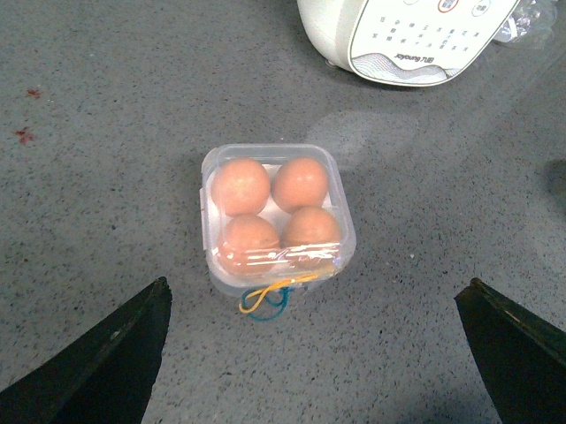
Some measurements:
Not the length, the width: how wide is the box near (287, 261)?
A. 98 mm B. 156 mm
A. 98 mm
what's the real distance the box near (287, 261) to the white kitchen appliance near (419, 43)
A. 636 mm B. 274 mm C. 417 mm D. 180 mm
B. 274 mm
Which is at a greater distance from the camera, the box near (287, 261) or the white kitchen appliance near (419, 43)?
A. the box B. the white kitchen appliance
B. the white kitchen appliance
